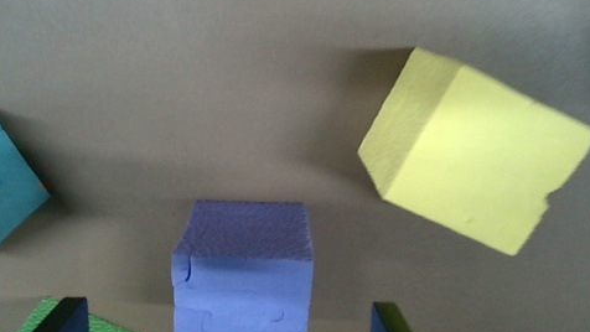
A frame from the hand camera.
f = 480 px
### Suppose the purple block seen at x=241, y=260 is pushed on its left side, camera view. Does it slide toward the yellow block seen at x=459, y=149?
yes

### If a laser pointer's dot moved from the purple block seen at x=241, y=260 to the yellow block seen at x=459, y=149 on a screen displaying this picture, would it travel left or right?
right

